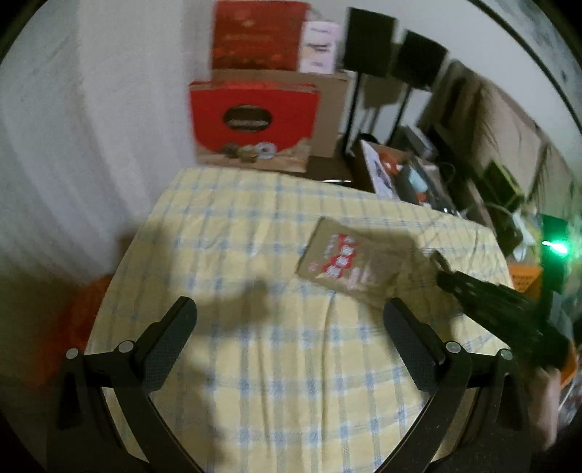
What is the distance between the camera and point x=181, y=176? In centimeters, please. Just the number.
29.9

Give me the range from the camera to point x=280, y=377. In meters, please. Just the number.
0.159

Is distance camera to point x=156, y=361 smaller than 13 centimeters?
yep

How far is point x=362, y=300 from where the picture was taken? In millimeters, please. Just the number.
210

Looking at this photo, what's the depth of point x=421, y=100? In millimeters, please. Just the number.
788

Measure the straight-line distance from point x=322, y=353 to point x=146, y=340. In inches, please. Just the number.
6.0

